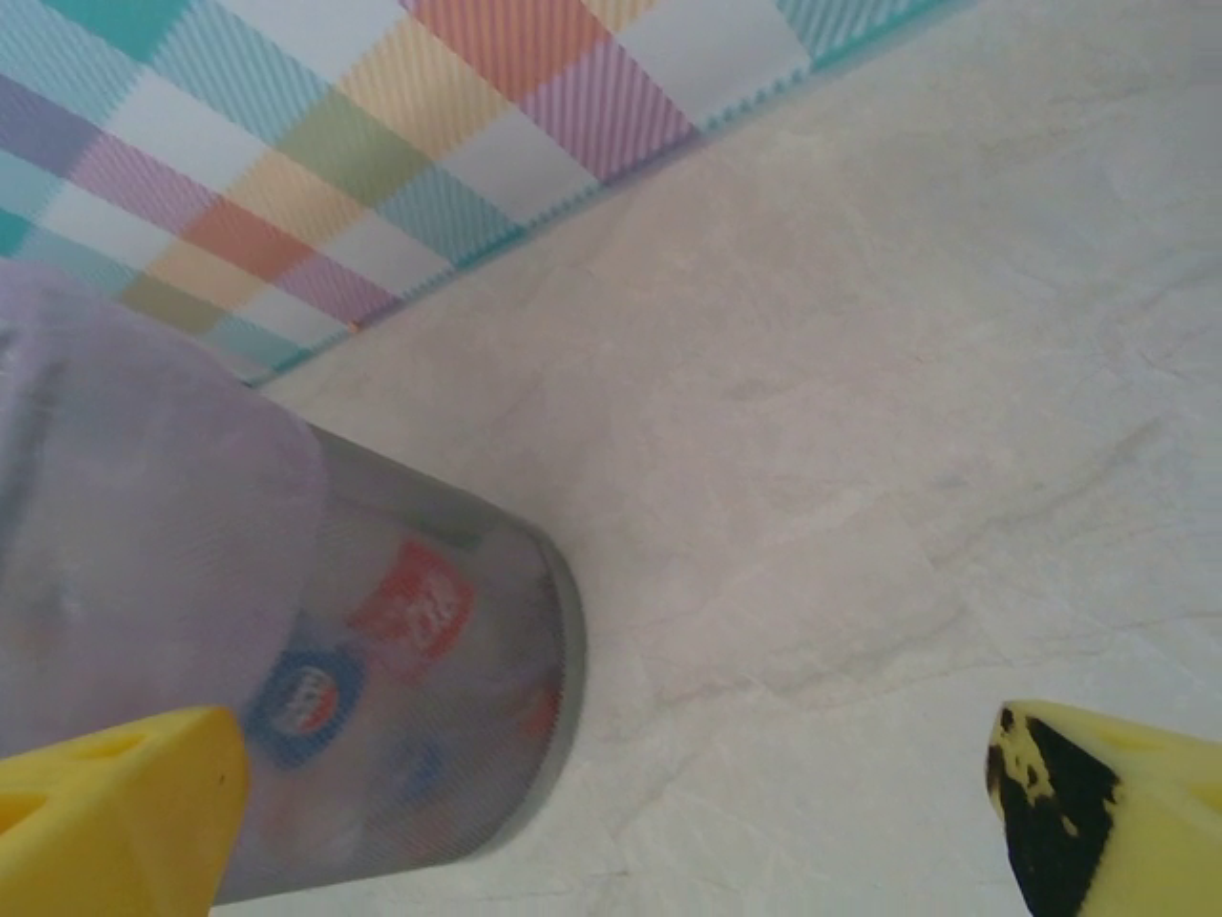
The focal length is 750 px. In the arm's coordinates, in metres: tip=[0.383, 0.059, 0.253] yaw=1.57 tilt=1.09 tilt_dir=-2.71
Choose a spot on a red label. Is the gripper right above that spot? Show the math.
Red label: at (417, 612)
Spot straight below the gripper: (1046, 803)
Gap right in the image ≈ -0.209 m
Gap up in the image ≈ 0.083 m
Image right, in the arm's axes = (cos(yaw), sin(yaw)) = (cos(1.57), sin(1.57)) = (0.001, 1.000)
Image up, in the arm's axes = (-sin(yaw), cos(yaw)) = (-1.000, 0.001)
Move = gap right × image right + gap up × image up = -0.209 × (0.001, 1.000) + 0.083 × (-1.000, 0.001) = (-0.083, -0.209) m
Target = tip + move = (0.383, 0.059) + (-0.083, -0.209) = (0.300, -0.150) m
Length of the move = √((-0.083)² + (-0.209)²) = 0.225 m
Lined up (within 0.02 m)? 0.225 ≥ 0.02, so no
